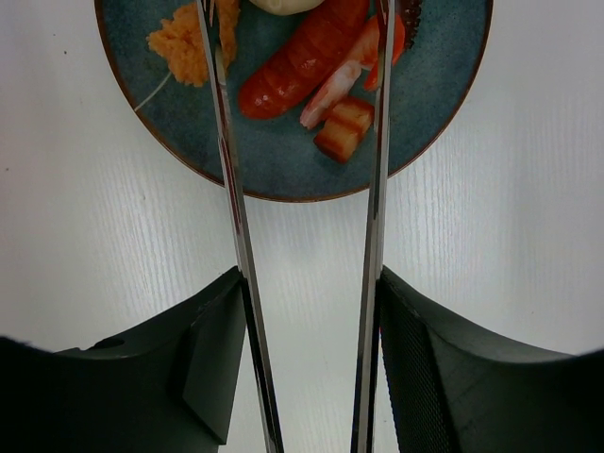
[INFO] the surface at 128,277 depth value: 10.0 inches
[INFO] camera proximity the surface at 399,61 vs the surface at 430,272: The surface at 399,61
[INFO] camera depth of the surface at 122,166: 9.3 inches
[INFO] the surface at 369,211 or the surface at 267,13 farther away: The surface at 369,211
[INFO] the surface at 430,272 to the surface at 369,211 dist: 2.5 inches
